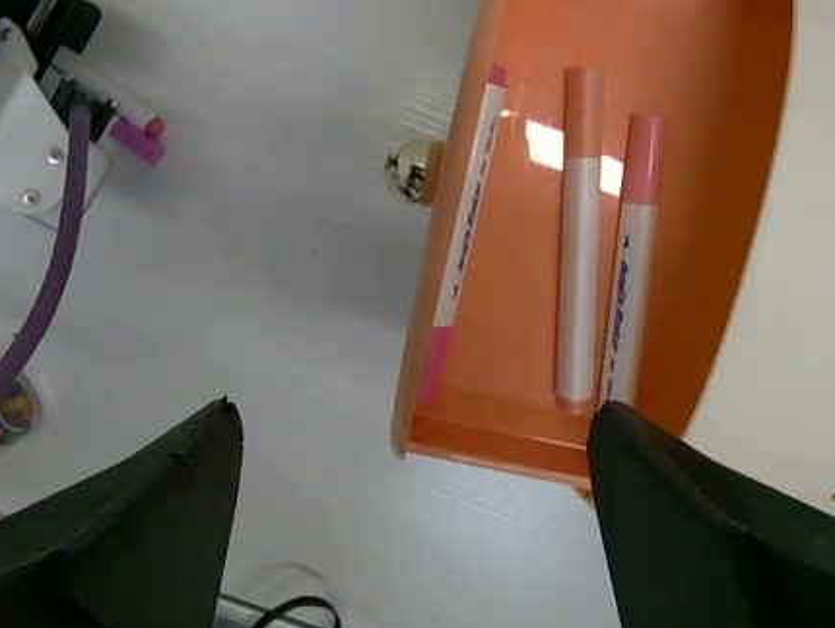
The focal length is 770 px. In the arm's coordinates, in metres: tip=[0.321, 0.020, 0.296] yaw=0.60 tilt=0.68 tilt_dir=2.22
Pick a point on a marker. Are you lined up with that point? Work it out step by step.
Marker: at (585, 86)
Spot straight below the gripper: (443, 249)
Error right in the image ≈ 0.051 m
Error up in the image ≈ 0.074 m
Image right, in the arm's axes = (cos(yaw), sin(yaw)) = (cos(0.60), sin(0.60)) = (0.825, 0.565)
Image up, in the arm's axes = (-sin(yaw), cos(yaw)) = (-0.565, 0.825)
Move = error right × image right + error up × image up = 0.051 × (0.825, 0.565) + 0.074 × (-0.565, 0.825) = (0.000, 0.090) m
New position = tip + move = (0.321, 0.020) + (0.000, 0.090) = (0.321, 0.110) m
Distance to move = √(0.000² + 0.090²) = 0.090 m
Lined up (within 0.02 m)? 0.090 ≥ 0.02, so no
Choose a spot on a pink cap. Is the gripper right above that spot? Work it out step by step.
Pink cap: at (645, 131)
Spot straight below the gripper: (443, 249)
Error right in the image ≈ 0.072 m
Error up in the image ≈ 0.060 m
Image right, in the arm's axes = (cos(yaw), sin(yaw)) = (cos(0.60), sin(0.60)) = (0.825, 0.565)
Image up, in the arm's axes = (-sin(yaw), cos(yaw)) = (-0.565, 0.825)
Move = error right × image right + error up × image up = 0.072 × (0.825, 0.565) + 0.060 × (-0.565, 0.825) = (0.026, 0.090) m
New position = tip + move = (0.321, 0.020) + (0.026, 0.090) = (0.347, 0.110) m
Distance to move = √(0.026² + 0.090²) = 0.094 m
Lined up (within 0.02 m)? 0.094 ≥ 0.02, so no
